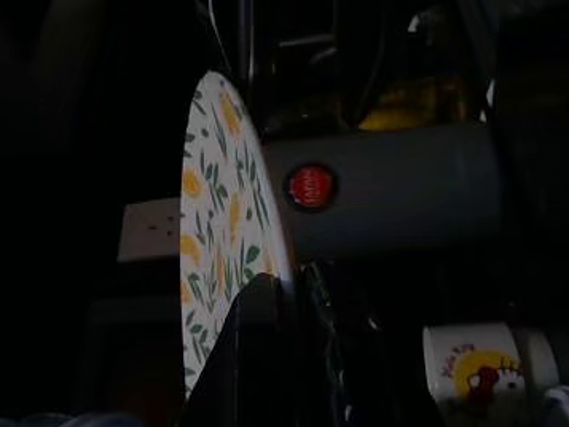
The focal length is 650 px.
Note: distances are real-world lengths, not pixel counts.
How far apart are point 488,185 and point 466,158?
29 mm

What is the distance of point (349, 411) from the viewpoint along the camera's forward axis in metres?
0.071

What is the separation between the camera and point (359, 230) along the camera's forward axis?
0.545 meters

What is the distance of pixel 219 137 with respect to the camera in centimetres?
14.8

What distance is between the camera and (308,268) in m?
0.097

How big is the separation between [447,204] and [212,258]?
37.4cm

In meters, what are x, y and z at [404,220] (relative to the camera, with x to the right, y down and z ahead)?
(0.098, 0.006, 0.540)

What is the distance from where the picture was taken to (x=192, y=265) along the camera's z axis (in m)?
0.225

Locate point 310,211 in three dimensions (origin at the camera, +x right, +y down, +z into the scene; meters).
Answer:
(0.021, -0.002, 0.543)

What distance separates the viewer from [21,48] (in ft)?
2.039

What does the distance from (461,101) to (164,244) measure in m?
0.346

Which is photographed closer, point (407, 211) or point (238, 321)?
point (238, 321)

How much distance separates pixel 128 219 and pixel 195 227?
1.822ft

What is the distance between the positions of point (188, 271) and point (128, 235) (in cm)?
51.6

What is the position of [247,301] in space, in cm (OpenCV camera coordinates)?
(-0.5, 1.2, 9.1)

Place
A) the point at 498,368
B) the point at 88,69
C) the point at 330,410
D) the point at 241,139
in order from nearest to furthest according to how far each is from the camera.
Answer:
the point at 330,410, the point at 241,139, the point at 498,368, the point at 88,69

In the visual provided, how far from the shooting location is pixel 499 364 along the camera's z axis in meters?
0.427

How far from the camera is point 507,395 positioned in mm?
422

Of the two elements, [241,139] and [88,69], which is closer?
[241,139]

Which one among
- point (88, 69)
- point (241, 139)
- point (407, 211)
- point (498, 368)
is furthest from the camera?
point (88, 69)

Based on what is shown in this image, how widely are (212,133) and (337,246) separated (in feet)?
1.336

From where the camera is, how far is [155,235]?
0.720 metres

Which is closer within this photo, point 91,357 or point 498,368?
point 498,368
